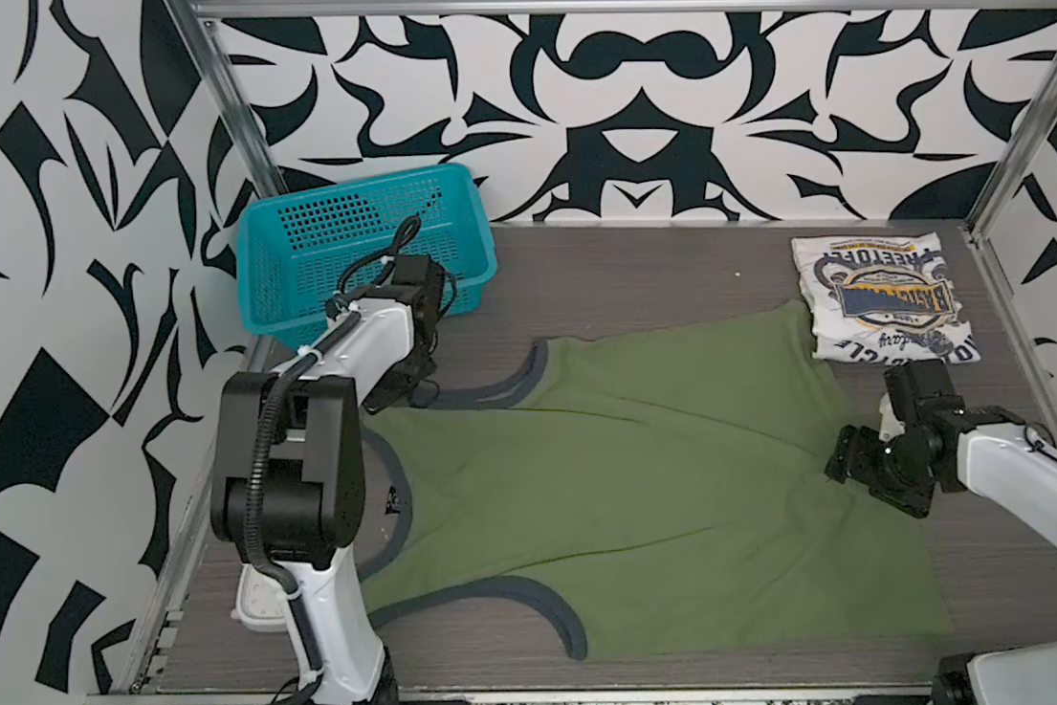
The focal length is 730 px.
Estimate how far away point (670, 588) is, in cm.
84.8
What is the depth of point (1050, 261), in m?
1.09
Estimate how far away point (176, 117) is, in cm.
96.5
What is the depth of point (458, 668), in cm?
80.8
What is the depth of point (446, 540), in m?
0.88
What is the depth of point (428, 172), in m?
1.16
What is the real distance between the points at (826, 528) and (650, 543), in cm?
21.7
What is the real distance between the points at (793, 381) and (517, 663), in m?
0.52
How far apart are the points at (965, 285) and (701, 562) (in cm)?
67.8
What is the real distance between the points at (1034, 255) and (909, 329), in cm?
25.2
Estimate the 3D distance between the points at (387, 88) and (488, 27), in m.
0.19
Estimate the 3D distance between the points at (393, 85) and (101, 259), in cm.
45.2
